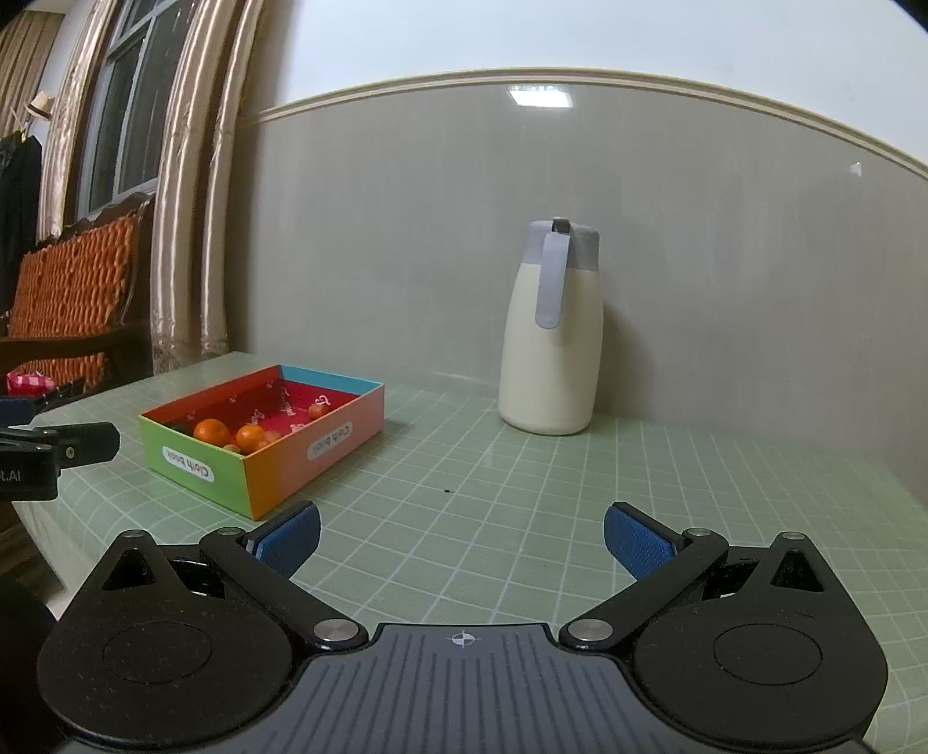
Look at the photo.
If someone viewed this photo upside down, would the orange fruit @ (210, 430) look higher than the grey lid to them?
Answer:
Yes.
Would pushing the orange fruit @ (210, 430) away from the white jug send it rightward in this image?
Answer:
No.
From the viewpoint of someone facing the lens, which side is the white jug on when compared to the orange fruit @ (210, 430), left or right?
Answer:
Left.
